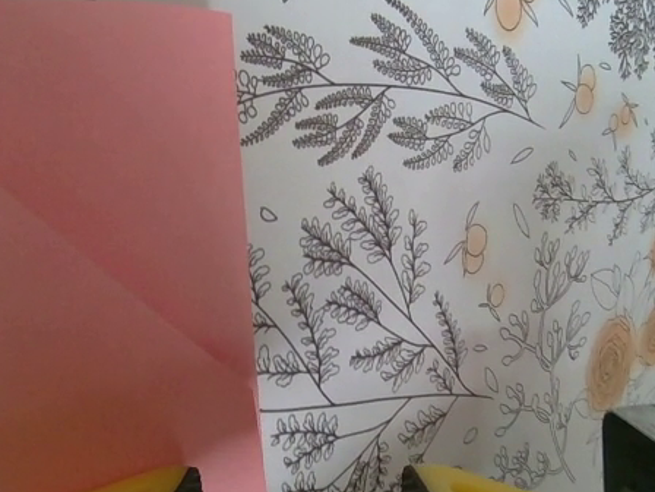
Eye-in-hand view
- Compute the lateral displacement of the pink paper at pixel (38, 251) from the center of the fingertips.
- left 1.5 inches
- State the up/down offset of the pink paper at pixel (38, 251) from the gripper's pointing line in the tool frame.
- up 1.6 inches
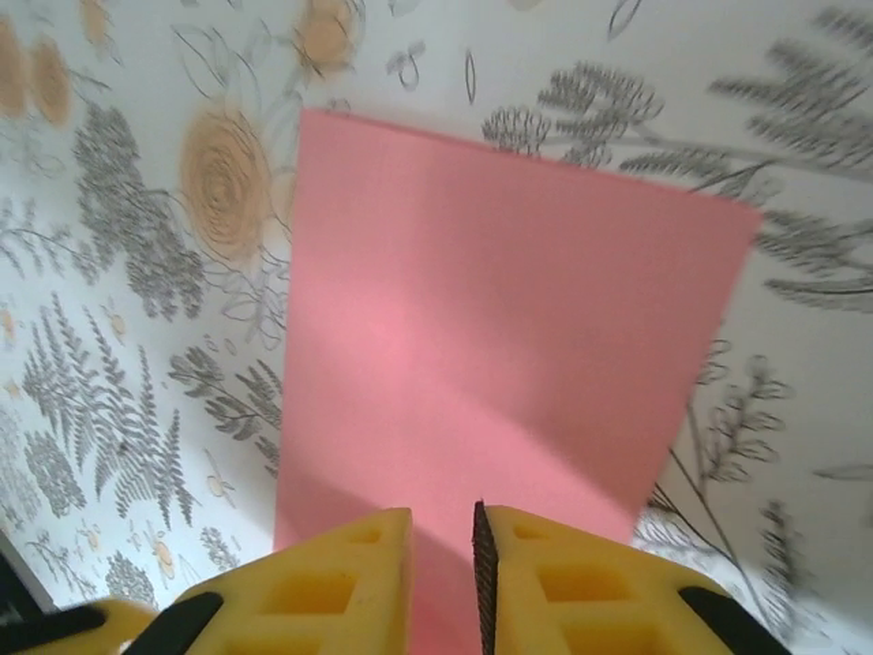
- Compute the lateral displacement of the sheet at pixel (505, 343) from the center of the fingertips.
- right 0.5 inches
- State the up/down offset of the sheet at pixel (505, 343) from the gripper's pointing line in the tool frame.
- up 0.9 inches
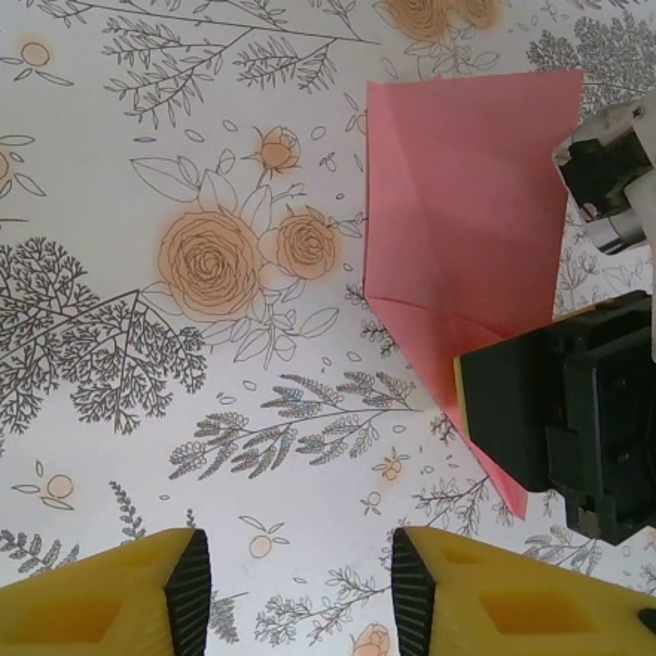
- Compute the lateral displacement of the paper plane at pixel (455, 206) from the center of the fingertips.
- right 2.8 inches
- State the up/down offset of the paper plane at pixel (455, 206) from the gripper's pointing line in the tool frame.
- up 0.5 inches
